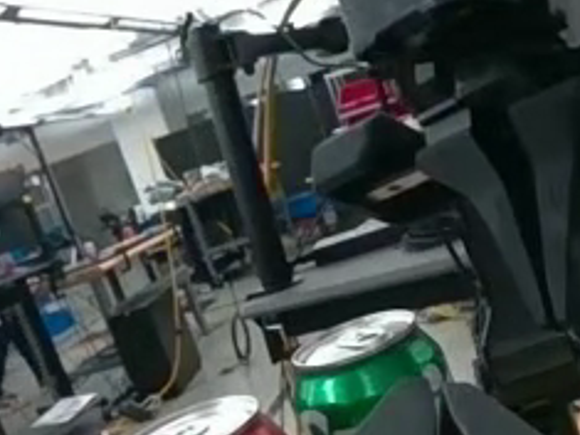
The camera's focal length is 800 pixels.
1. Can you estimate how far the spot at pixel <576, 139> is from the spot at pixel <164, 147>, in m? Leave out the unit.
5.193
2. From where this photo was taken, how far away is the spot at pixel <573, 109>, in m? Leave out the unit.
0.254
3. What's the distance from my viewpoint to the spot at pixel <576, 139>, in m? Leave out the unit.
0.258
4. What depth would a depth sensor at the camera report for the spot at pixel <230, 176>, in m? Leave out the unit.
1.183
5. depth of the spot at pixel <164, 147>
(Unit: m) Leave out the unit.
5.356
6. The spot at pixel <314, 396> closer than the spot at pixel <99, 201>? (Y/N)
Y
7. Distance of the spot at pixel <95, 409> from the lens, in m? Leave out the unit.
4.107
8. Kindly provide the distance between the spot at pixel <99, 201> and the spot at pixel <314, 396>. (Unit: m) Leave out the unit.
5.086
